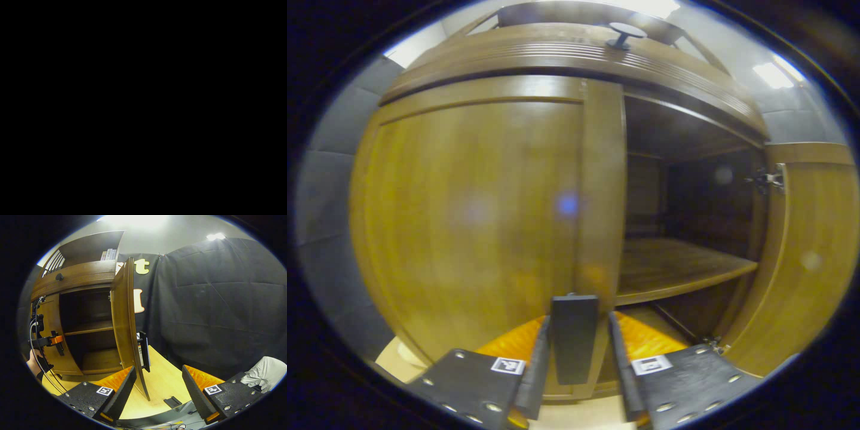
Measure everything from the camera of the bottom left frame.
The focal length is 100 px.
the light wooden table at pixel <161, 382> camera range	44.1 cm.
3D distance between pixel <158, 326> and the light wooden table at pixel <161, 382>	73.4 cm.
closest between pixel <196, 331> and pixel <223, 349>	Pixel <223, 349>.
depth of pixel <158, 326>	109.0 cm.
